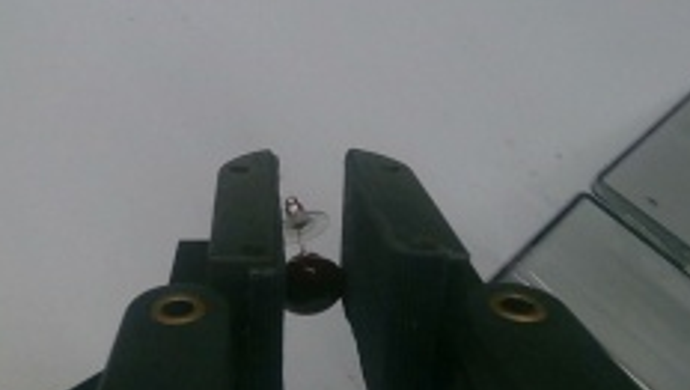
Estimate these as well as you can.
How much deeper does pixel (388,61) sit in the image than pixel (218,325)? No need to be exact. Tell me briefly.
=> 198 mm behind.
Distance of pixel (334,105) from the lens? No need to be exact. Tell me briefly.
=> Its depth is about 249 mm.
Estimate, in the real 3D scene, the distance from pixel (334,105) to pixel (218,325). No need to be exact. Tell me briefly.
=> Straight line: 189 mm.
camera to pixel (301,81) distance pls
No need to be exact. Tell me briefly.
=> The camera is 253 mm from pixel (301,81).
I want the one farther from the camera, pixel (426,19) or pixel (614,293). Tell me briefly.
=> Pixel (426,19) is the farther one.
pixel (605,87) further than 400 mm from cam
Return a boolean.
=> False
What is the distance between pixel (388,61) and pixel (301,81), measured point to point? No need to be exact. Tell me briefly.
=> They're about 37 mm apart.
What is the distance between pixel (614,293) and pixel (605,87), measured point to point? No need to be exact. Tell me briefly.
=> Best guess: 90 mm.
